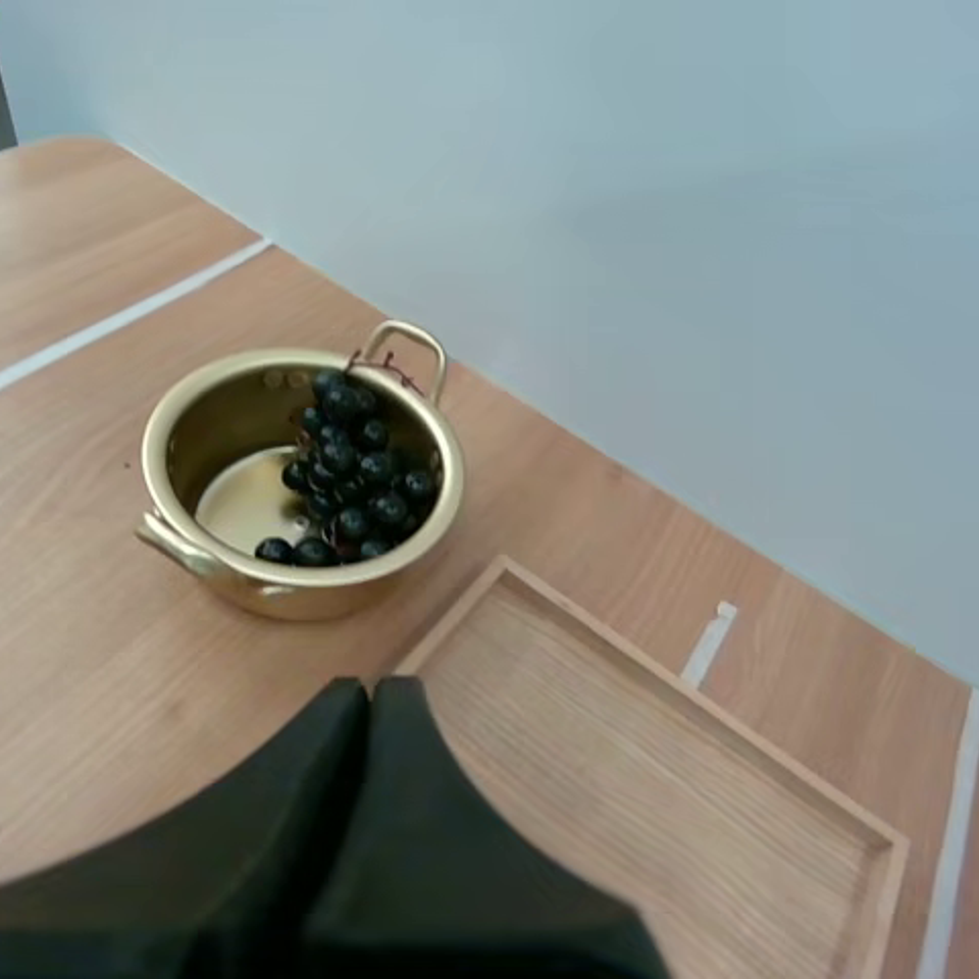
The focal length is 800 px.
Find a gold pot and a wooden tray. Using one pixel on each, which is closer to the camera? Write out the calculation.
Gold pot: pixel (221, 433), depth ≈ 45.1 cm
Wooden tray: pixel (755, 871), depth ≈ 39.1 cm
Comparison: 39.1 < 45.1
Answer: wooden tray
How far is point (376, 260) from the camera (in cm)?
59.4
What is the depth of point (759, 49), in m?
0.373
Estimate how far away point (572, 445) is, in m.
0.570
